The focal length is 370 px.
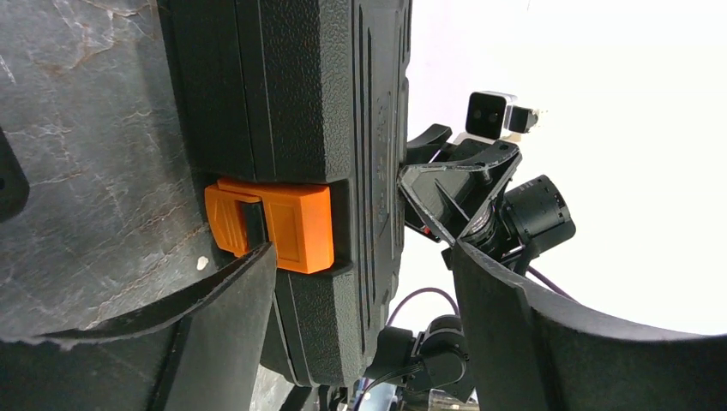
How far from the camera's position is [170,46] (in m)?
0.14

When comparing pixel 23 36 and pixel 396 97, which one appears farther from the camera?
pixel 396 97

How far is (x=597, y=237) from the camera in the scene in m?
0.61

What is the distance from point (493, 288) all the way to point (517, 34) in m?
0.55

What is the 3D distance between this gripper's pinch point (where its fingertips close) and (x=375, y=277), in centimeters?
5.5

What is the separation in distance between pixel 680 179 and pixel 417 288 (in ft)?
1.53

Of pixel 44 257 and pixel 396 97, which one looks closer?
pixel 44 257

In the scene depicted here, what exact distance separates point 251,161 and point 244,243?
3.4 cm

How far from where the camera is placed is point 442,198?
28.4 cm

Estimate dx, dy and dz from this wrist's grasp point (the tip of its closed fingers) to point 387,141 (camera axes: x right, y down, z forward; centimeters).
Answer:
(1.2, -5.4, 5.4)

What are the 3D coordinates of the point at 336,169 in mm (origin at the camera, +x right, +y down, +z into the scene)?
(-12, -14, 136)

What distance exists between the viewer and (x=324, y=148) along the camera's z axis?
0.425 ft

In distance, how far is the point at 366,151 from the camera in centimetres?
16.3

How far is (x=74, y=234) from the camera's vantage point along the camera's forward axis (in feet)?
0.36

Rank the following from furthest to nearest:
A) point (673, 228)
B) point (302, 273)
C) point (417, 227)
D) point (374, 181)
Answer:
point (673, 228)
point (417, 227)
point (374, 181)
point (302, 273)

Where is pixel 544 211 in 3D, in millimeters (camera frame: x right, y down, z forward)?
(171, 4, 362)

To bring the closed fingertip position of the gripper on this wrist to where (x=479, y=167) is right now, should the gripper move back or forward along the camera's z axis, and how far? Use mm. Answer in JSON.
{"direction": "forward", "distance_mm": 138}

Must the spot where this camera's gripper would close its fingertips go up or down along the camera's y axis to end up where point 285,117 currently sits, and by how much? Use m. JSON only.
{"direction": "up", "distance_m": 0.049}

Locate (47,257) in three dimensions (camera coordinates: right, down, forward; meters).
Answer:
(-0.092, 0.014, 0.105)

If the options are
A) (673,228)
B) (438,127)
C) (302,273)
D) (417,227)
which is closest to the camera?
(302,273)

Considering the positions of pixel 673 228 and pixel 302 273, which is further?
pixel 673 228

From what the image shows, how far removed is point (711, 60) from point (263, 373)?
2.166ft

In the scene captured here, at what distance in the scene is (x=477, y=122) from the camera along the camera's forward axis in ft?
1.20

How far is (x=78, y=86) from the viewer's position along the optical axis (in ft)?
0.35

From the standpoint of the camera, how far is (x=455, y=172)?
0.927 ft

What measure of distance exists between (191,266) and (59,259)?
0.06 metres

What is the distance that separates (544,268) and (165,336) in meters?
0.68
